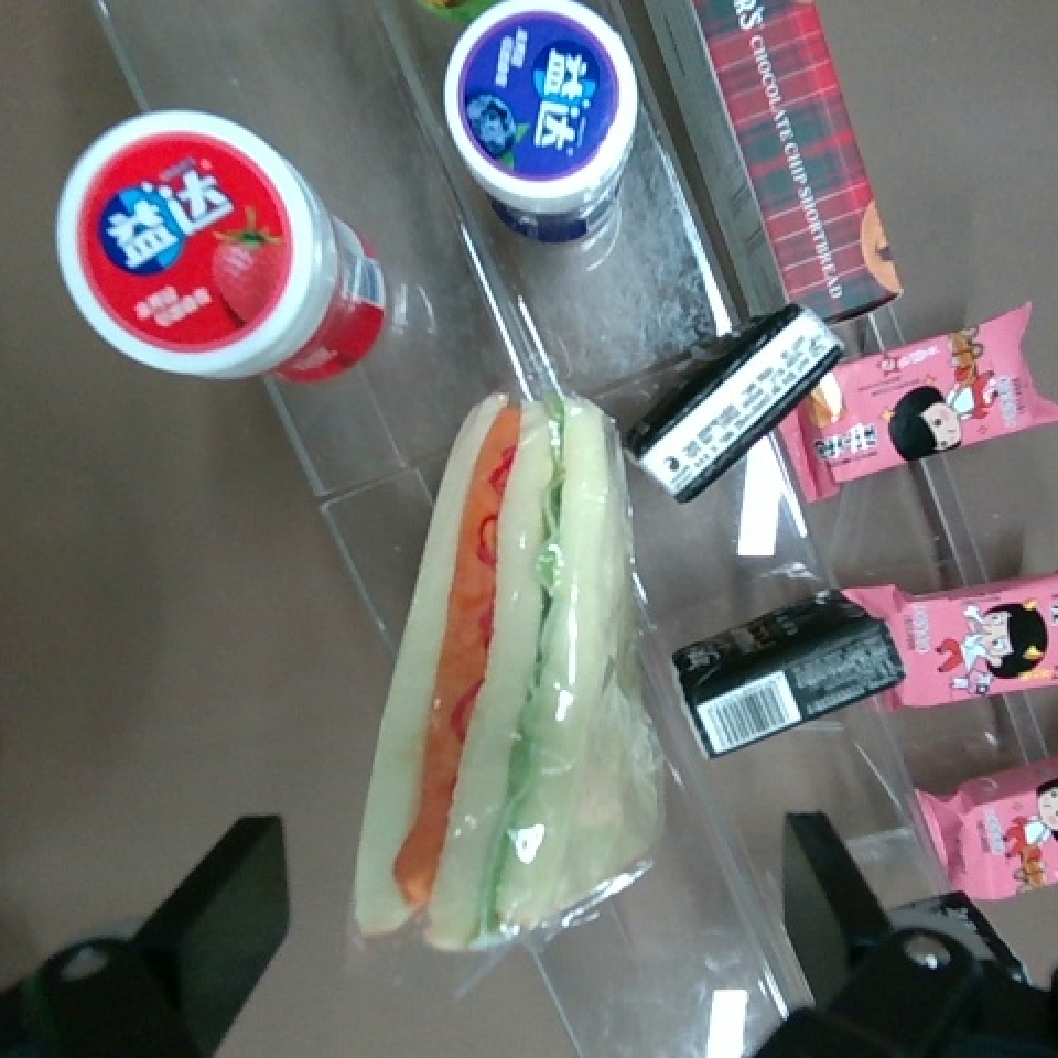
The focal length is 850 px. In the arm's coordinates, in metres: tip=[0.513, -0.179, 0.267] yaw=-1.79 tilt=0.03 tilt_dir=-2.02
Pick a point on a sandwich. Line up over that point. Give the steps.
Sandwich: pixel (521, 682)
Spot straight below the gripper: (549, 742)
Offset right in the picture ≈ -0.007 m
Offset up in the picture ≈ 0.011 m
Picture right, in the arm's axes = (cos(yaw), sin(yaw)) = (cos(-1.79), sin(-1.79)) = (-0.217, -0.976)
Picture up, in the arm's axes = (-sin(yaw), cos(yaw)) = (0.976, -0.217)
Move = offset right × picture right + offset up × picture up = -0.007 × (-0.217, -0.976) + 0.011 × (0.976, -0.217) = (0.012, 0.004) m
Goal = tip + move = (0.513, -0.179) + (0.012, 0.004) = (0.525, -0.175) m
Length of the move = √(0.012² + 0.004²) = 0.013 m
Lined up before moving (within 0.02 m)? 0.013 < 0.02, so yes
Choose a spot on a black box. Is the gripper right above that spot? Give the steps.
Black box: pixel (787, 679)
Spot straight below the gripper: (549, 742)
Offset right in the picture ≈ 0.078 m
Offset up in the picture ≈ -0.018 m (as if seen from straight overhead; perspective puts the point's pixel above the landing spot)
Picture right, in the arm's axes = (cos(yaw), sin(yaw)) = (cos(-1.79), sin(-1.79)) = (-0.217, -0.976)
Picture up, in the arm's axes = (-sin(yaw), cos(yaw)) = (0.976, -0.217)
Move = offset right × picture right + offset up × picture up = 0.078 × (-0.217, -0.976) + (-0.018) × (0.976, -0.217) = (-0.034, -0.072) m
Goal = tip + move = (0.513, -0.179) + (-0.034, -0.072) = (0.479, -0.251) m
Length of the move = √((-0.034)² + (-0.072)²) = 0.080 m
Lined up (within 0.02 m)? 0.080 ≥ 0.02, so no
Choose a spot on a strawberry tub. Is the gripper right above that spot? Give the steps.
Strawberry tub: pixel (212, 254)
Spot straight below the gripper: (549, 742)
Offset right in the picture ≈ -0.067 m
Offset up in the picture ≈ 0.109 m
Picture right, in the arm's axes = (cos(yaw), sin(yaw)) = (cos(-1.79), sin(-1.79)) = (-0.217, -0.976)
Picture up, in the arm's axes = (-sin(yaw), cos(yaw)) = (0.976, -0.217)
Move = offset right × picture right + offset up × picture up = -0.067 × (-0.217, -0.976) + 0.109 × (0.976, -0.217) = (0.121, 0.042) m
Goal = tip + move = (0.513, -0.179) + (0.121, 0.042) = (0.634, -0.137) m
Length of the move = √(0.121² + 0.042²) = 0.128 m
Lined up (within 0.02 m)? 0.128 ≥ 0.02, so no
